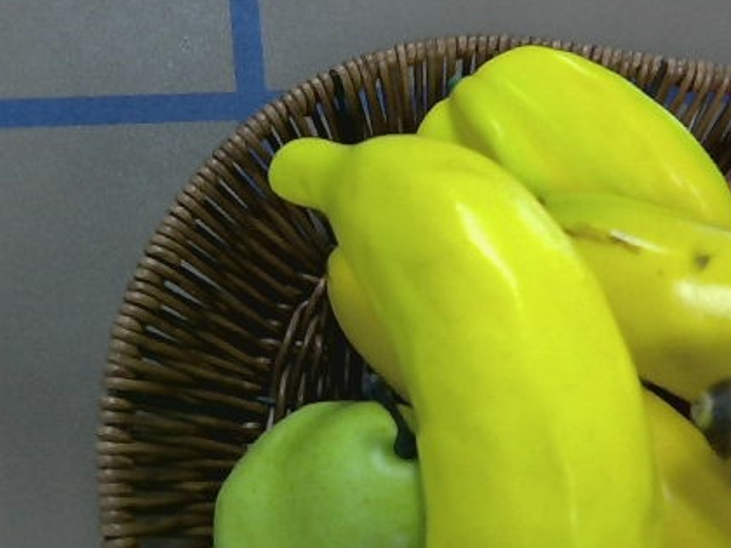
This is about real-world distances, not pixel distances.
Calculate the distance from the point at (87, 157) to the point at (655, 326). No need to be exact. Spell it out. Answer: Seventeen centimetres.
Estimate how far from the lens the point at (580, 314) is. No need to be exact. Spell it out. Answer: Twelve centimetres.
Judging from the image, how far is the point at (550, 173) from the point at (580, 314)? No need to be exact. Spell it out. Answer: Seven centimetres.
